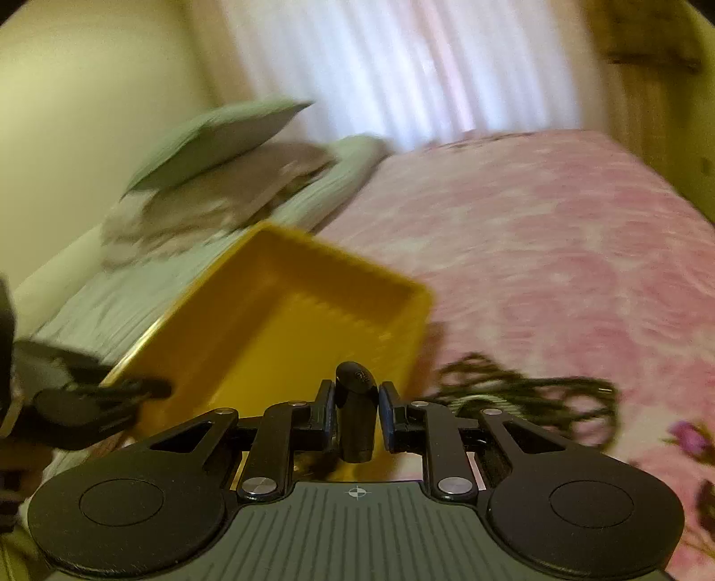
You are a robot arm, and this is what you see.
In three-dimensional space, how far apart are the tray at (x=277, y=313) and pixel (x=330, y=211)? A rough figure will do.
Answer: 52 cm or so.
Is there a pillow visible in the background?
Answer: Yes, a pillow is visible in the background.
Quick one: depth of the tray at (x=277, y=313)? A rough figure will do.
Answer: Depth: 36 cm.
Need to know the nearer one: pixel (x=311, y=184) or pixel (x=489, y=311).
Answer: It looks like pixel (x=489, y=311) is nearer.
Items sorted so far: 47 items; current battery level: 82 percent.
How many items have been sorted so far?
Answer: So far, 47 items have been sorted.
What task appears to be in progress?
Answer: Small items appear to be being handled with grippers and a container on a bed.
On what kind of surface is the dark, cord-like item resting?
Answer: A bed with a floral cover
